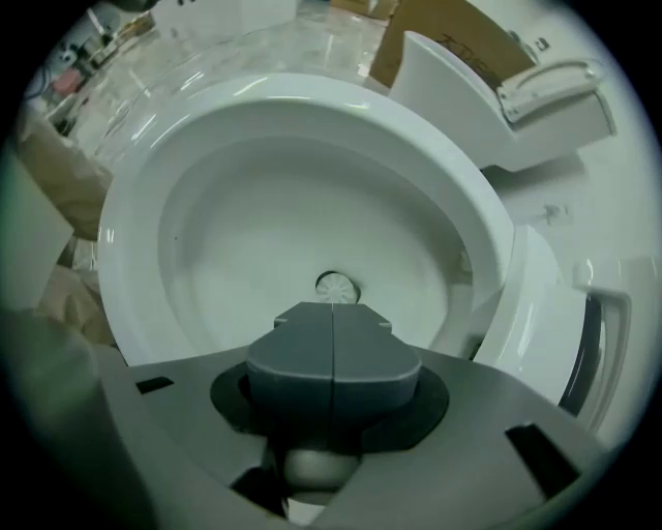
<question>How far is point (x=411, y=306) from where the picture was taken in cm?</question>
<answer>Point (x=411, y=306) sits about 25.4 cm away.</answer>
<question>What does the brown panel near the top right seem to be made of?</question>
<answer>Cardboard</answer>
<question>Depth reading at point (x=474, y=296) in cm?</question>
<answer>That's 16.4 cm.</answer>
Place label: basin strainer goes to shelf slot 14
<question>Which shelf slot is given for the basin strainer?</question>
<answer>The basin strainer goes to shelf slot 14.</answer>
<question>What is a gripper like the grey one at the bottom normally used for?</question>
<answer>It is normally used for grasping and holding objects.</answer>
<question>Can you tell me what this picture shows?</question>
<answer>A fisheye view looks past a grey gripper into a glossy white oval basin with a round white piece near its bottom, with a shiny floor and some brown items around it.</answer>
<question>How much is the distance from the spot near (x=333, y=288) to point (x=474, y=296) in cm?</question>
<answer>Around 24.4 cm.</answer>
